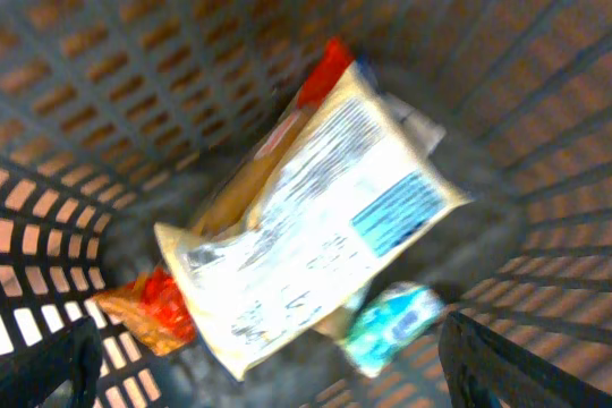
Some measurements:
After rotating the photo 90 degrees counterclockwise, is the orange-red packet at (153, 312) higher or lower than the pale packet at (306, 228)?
Lower.
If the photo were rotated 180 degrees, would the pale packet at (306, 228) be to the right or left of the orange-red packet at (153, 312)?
Left.
